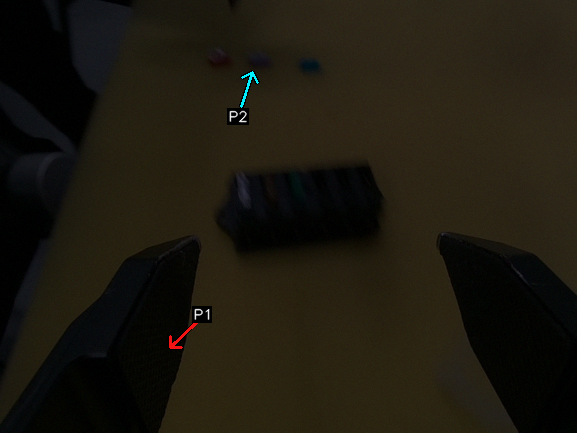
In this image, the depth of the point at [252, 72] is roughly 30.5 centimetres.
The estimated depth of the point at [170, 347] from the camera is 7.8 centimetres.
